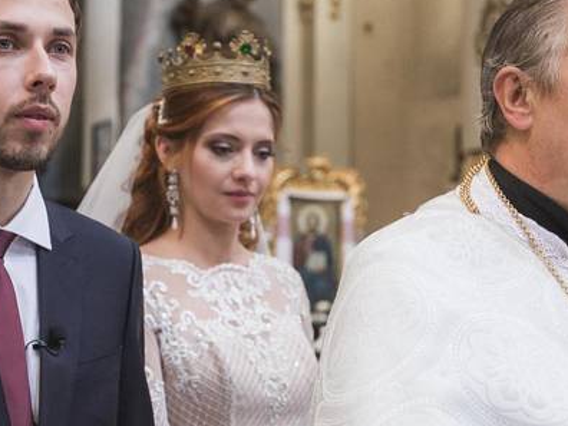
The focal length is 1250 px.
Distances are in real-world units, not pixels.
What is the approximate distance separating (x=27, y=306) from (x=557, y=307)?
0.76m

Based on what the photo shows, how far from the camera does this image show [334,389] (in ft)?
5.50

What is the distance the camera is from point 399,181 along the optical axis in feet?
49.4

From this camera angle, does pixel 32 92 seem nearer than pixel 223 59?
Yes

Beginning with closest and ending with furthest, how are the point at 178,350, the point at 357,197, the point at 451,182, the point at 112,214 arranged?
the point at 178,350 → the point at 112,214 → the point at 357,197 → the point at 451,182

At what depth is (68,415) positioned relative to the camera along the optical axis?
68.9 inches

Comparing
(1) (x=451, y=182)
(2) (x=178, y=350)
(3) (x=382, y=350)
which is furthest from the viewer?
(1) (x=451, y=182)

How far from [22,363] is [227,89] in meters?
1.24

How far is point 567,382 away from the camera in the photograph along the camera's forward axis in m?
1.66

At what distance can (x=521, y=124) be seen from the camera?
182cm

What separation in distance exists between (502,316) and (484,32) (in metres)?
8.52

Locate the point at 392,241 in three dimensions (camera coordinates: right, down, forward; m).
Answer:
(0.15, 0.04, 1.80)

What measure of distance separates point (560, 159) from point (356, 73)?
13.3 metres

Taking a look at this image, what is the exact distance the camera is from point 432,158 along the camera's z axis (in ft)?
48.8

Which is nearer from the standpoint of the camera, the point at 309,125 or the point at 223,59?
the point at 223,59

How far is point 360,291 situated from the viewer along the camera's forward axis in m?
1.75

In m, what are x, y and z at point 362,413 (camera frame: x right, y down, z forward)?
(0.10, 0.26, 1.61)

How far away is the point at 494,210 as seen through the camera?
187cm

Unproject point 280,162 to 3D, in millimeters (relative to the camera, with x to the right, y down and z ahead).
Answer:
(-44, -561, 14003)

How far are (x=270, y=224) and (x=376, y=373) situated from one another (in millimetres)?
6625

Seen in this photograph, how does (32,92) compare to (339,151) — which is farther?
(339,151)

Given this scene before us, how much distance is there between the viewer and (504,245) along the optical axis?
5.97ft

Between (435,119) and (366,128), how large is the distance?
0.81m
